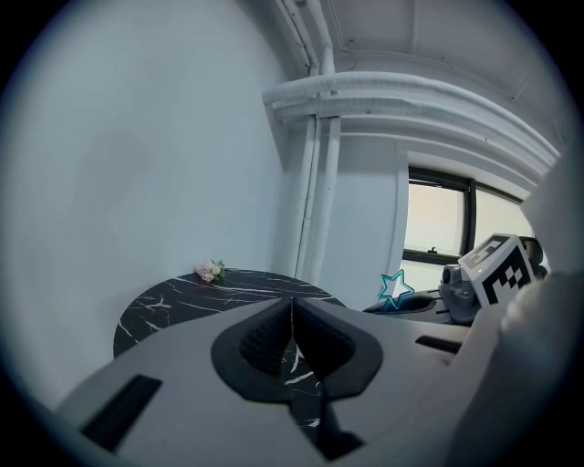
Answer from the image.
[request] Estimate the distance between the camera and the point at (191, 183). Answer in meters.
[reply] Approximately 0.568 metres.
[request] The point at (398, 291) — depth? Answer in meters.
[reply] Approximately 1.245 metres.
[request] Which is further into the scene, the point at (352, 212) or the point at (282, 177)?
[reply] The point at (282, 177).
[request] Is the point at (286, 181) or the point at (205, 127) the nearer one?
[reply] The point at (205, 127).
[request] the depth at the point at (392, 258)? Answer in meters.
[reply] Approximately 1.022 metres.
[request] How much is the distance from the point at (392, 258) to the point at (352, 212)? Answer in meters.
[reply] Approximately 0.533 metres.
